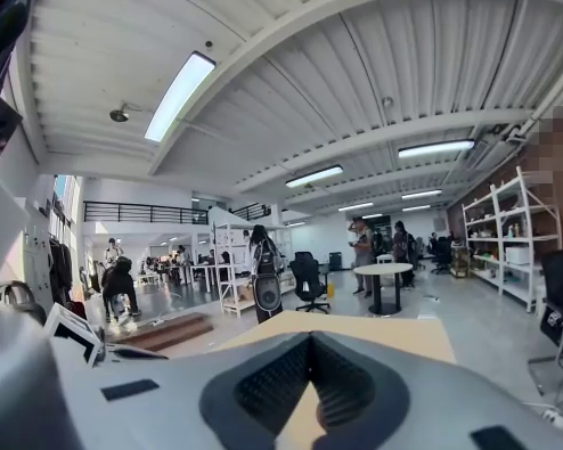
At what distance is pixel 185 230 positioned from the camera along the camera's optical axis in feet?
18.978

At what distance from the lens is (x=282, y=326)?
3.046 feet

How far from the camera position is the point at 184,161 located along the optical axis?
2.787 m

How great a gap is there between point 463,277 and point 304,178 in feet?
14.614

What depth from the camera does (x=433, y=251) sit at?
3885 millimetres

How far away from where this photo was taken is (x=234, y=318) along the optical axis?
2.931 metres

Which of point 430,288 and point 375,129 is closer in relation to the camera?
point 375,129

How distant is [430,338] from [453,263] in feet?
16.360

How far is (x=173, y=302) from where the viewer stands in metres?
3.759

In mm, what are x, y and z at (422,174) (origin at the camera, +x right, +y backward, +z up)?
(3153, -3106, 1247)

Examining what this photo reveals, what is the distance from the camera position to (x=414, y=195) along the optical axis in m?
3.941

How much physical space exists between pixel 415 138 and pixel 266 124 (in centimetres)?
240.8

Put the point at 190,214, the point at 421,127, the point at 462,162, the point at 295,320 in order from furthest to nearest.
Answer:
the point at 190,214
the point at 462,162
the point at 421,127
the point at 295,320

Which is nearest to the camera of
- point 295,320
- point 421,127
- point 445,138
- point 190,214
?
point 295,320

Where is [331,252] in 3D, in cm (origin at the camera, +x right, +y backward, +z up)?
(153.8, -515.6, -85.0)

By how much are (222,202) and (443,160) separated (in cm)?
649.7

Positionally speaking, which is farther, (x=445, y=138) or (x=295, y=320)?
(x=445, y=138)

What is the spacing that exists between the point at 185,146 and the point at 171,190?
4384mm

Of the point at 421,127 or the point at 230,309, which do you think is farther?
the point at 230,309

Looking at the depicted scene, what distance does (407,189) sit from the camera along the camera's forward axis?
13.756ft

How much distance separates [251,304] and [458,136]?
500.3 centimetres

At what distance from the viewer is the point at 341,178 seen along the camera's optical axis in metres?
4.023

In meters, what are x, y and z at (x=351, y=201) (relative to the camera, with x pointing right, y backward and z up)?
(2.064, -4.841, 0.746)
